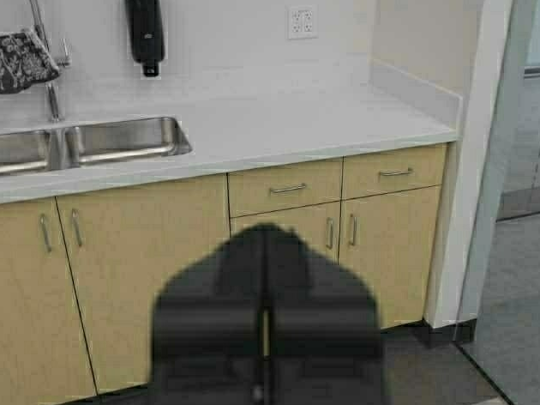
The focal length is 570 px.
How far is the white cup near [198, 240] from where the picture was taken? This image doesn't seem to have a white cup in it.
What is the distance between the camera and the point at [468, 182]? 1.67 m
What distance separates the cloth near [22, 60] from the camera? 1.62 m
